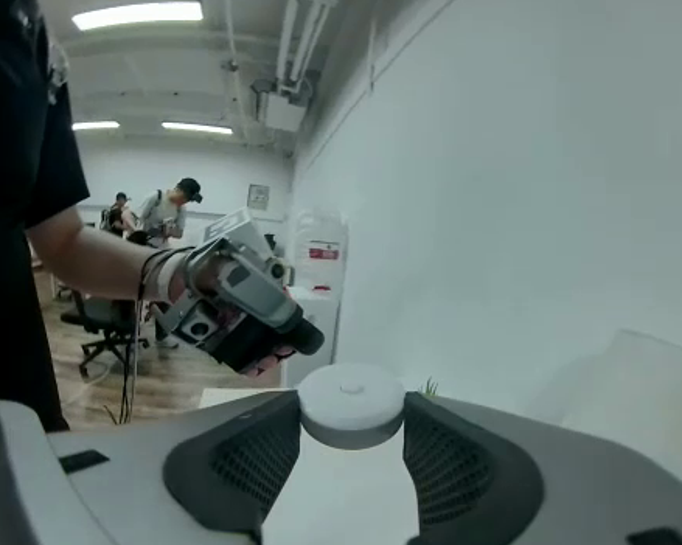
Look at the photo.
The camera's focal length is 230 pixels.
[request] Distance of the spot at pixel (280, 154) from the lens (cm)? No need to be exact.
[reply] About 438 centimetres
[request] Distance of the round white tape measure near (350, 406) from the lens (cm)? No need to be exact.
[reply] About 10 centimetres
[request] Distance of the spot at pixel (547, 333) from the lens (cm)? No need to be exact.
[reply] About 33 centimetres
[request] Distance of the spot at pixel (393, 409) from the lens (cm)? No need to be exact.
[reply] About 10 centimetres
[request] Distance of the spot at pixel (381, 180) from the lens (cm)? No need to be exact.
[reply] About 106 centimetres
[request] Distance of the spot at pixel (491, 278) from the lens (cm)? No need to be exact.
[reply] About 47 centimetres
